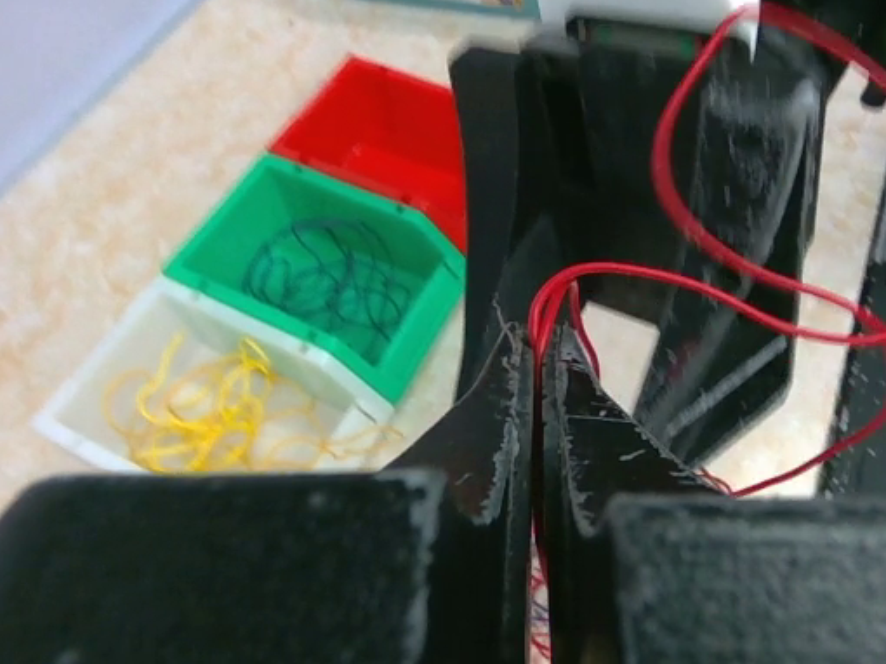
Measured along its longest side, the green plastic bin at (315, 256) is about 18.3 cm.
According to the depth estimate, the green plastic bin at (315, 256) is 60.4 cm from the camera.
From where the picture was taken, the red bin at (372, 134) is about 67.1 cm away.
